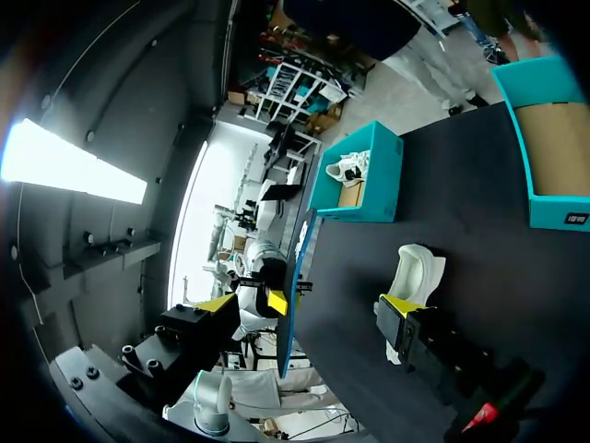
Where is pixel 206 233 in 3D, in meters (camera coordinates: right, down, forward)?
(-2.496, 0.144, 4.245)

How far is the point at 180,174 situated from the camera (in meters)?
3.892

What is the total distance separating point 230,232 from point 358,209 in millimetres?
4360

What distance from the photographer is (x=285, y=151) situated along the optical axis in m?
3.450

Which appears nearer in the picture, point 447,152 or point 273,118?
point 447,152

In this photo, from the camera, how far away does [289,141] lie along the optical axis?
3.455 m

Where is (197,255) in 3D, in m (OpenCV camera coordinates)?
(-2.758, 0.691, 4.177)

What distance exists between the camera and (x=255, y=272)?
34.0cm

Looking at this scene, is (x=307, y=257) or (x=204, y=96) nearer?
(x=307, y=257)

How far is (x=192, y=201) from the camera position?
4.115 metres

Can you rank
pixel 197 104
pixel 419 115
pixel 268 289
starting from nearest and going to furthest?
pixel 268 289, pixel 419 115, pixel 197 104

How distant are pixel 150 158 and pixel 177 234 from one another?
6.401 feet

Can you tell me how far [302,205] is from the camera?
1382 mm

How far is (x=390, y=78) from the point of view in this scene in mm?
1920

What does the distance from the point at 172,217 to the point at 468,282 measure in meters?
5.165

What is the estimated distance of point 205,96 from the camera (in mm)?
3417

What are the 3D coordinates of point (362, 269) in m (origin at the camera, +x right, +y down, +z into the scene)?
(0.179, 0.144, 0.626)

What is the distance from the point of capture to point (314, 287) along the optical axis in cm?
89.1

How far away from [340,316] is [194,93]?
5.206m

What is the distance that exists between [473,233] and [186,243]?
16.725 feet

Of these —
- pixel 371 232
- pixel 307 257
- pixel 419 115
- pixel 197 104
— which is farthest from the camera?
pixel 197 104

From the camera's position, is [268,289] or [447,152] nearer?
[268,289]

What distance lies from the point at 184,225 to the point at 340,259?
4.607 metres
